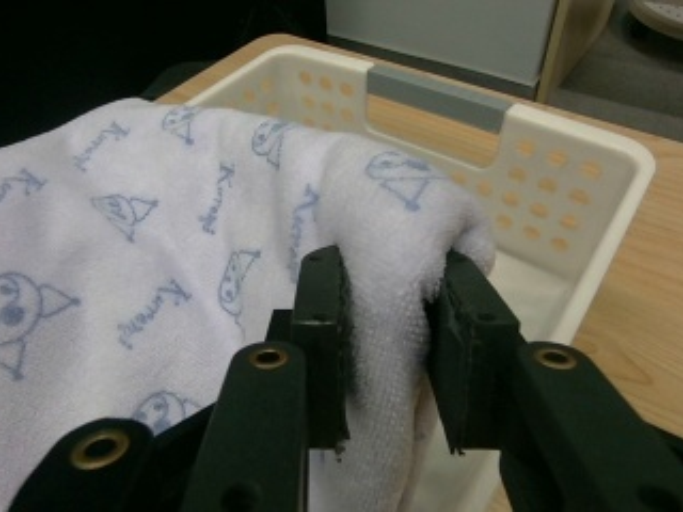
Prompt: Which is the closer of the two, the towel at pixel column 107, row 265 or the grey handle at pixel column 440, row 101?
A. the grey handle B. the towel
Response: B

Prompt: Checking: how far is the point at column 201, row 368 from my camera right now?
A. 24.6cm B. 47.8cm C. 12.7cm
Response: C

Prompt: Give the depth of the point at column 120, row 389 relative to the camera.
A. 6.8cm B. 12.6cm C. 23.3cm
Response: B

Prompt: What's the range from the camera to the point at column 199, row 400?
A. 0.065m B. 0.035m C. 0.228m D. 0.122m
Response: D

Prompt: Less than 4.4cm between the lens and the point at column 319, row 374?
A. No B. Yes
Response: A

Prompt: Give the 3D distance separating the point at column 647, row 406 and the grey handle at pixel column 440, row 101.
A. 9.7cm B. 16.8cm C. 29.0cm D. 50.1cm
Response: B

